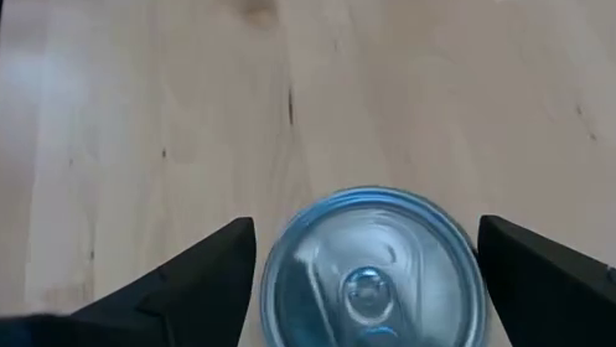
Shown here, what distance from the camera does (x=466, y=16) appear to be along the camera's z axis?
258mm

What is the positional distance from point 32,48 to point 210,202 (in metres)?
0.213

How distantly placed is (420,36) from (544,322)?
8.70 inches

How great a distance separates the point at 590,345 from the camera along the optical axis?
0.064 meters

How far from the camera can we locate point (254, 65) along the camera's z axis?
28.0 cm

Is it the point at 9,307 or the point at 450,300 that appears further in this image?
the point at 9,307

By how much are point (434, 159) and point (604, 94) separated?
0.104m

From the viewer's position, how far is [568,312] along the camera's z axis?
2.72 inches

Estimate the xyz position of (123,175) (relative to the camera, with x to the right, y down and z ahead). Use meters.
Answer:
(-0.121, 0.001, 0.272)

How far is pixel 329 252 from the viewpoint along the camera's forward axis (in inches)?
4.11

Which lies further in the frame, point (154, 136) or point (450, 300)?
point (154, 136)

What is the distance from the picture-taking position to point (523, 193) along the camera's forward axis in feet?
0.703

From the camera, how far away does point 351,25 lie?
10.80 inches

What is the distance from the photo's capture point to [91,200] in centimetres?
27.1

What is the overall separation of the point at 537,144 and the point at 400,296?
0.554 feet

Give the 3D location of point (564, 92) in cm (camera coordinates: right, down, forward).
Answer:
(15.0, -4.8, 22.8)

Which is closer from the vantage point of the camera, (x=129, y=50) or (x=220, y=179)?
(x=220, y=179)
